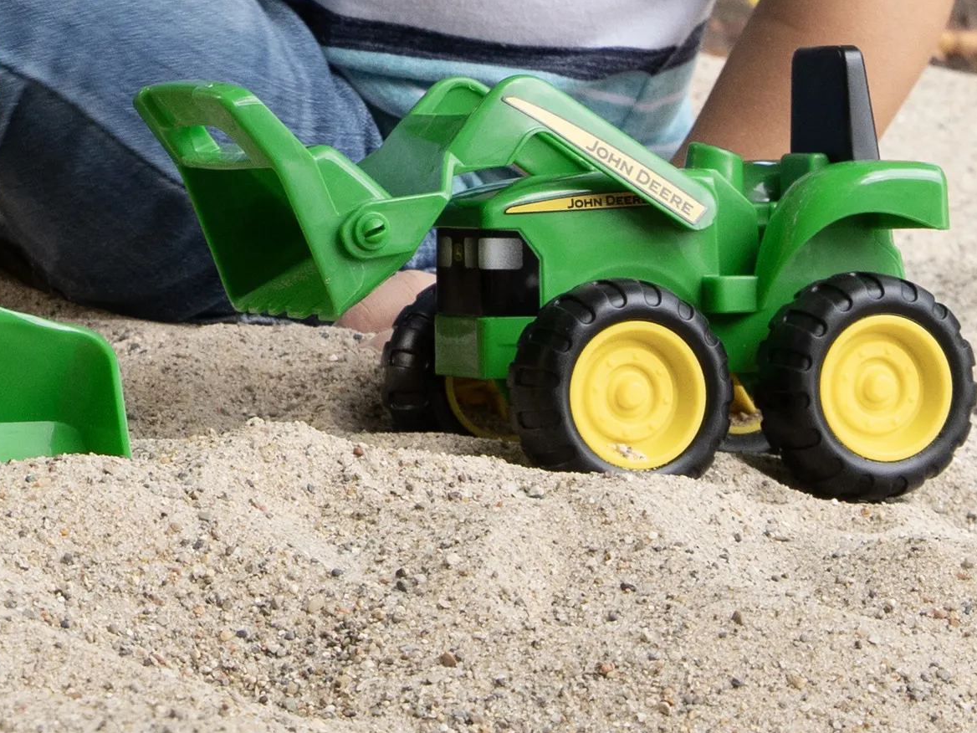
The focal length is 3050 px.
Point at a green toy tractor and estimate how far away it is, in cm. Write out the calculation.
Pixel: (605, 276)
Opposite edges: (143, 115), (973, 363)
Span in the image = √((973 - 143)² + (363 - 115)²) = 866 px
Physical span ≈ 17.9 cm
Distance from the camera = focal length · physical span / span in the image = 3050 · 17.9 / 866 = 63.0 cm
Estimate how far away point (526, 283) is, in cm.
63.2
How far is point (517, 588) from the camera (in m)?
0.570
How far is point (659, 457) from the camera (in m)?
0.628
